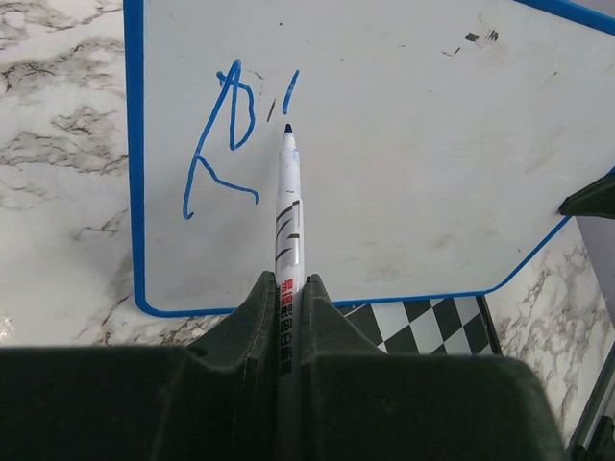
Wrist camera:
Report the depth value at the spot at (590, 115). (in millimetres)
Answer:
207
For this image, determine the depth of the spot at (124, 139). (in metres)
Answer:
0.238
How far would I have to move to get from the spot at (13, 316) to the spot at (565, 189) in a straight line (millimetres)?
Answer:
339
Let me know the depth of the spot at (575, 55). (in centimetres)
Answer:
17.5
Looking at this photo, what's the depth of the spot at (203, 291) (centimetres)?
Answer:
22.3
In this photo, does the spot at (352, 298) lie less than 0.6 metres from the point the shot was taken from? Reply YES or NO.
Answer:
YES
